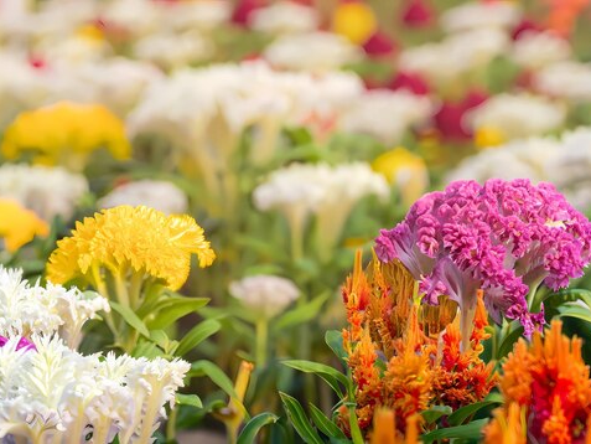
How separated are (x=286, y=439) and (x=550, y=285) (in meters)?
0.62

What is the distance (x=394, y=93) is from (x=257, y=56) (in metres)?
0.76

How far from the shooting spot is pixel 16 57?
19.7 feet

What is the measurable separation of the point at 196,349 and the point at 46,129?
101 cm

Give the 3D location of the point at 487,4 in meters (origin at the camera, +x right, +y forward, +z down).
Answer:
(1.29, 8.11, -1.46)

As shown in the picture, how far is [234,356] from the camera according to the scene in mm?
3695

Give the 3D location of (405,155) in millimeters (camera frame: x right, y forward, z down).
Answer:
(433, 4728, -260)

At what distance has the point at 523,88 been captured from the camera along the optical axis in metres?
6.91

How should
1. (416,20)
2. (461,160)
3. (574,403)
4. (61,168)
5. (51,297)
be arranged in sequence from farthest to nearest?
(416,20) > (461,160) > (61,168) > (51,297) > (574,403)

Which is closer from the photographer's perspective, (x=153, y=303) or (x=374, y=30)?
(x=153, y=303)

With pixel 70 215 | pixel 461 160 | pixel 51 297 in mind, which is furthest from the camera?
pixel 461 160

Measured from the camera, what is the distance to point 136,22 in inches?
277

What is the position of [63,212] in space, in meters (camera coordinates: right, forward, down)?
(-0.69, 3.59, -0.03)

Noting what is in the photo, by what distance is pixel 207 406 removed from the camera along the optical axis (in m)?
2.57

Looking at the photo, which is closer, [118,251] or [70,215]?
[118,251]

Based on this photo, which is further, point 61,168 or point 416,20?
point 416,20

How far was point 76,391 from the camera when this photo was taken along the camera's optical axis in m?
1.66

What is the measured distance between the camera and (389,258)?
194cm

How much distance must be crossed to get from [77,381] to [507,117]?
404cm

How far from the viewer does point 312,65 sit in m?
5.80

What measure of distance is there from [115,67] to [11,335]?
3462mm

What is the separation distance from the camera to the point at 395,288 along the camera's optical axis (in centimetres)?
197

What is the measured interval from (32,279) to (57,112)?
1705 millimetres
